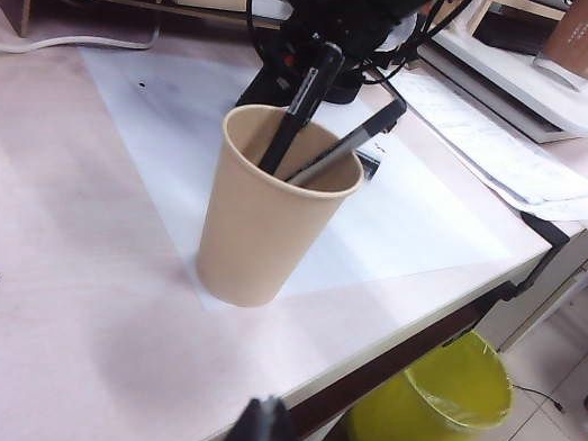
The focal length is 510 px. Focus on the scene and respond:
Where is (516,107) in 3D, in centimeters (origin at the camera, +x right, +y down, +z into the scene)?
(33.0, -16.8, 74.2)

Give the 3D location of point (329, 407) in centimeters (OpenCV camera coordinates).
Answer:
(2.2, 11.2, 30.8)

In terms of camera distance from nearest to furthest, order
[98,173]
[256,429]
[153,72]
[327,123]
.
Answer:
[256,429], [98,173], [153,72], [327,123]

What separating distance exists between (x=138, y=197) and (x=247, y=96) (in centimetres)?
15.7

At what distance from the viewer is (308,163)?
273 millimetres

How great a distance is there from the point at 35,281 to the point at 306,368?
142mm

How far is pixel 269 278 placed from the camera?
0.911 feet

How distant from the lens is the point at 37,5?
457mm

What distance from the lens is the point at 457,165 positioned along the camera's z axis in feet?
1.836

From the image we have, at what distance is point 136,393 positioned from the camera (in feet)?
0.758

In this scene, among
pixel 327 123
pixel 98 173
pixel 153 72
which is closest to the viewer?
pixel 98 173

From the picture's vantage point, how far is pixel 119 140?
1.192 ft

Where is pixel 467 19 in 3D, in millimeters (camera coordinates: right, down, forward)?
(297, -344, 860)

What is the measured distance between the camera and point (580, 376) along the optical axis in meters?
1.372

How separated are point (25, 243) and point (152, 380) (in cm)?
9.9

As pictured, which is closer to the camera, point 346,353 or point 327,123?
point 346,353

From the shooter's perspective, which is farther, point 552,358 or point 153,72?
point 552,358

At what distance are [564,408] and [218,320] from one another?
4.179 feet

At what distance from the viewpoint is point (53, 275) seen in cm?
26.1

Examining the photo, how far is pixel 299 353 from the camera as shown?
0.281 m

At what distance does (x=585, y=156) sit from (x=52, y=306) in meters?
0.775

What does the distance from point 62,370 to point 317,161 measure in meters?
0.153

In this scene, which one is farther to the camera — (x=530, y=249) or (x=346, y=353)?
(x=530, y=249)
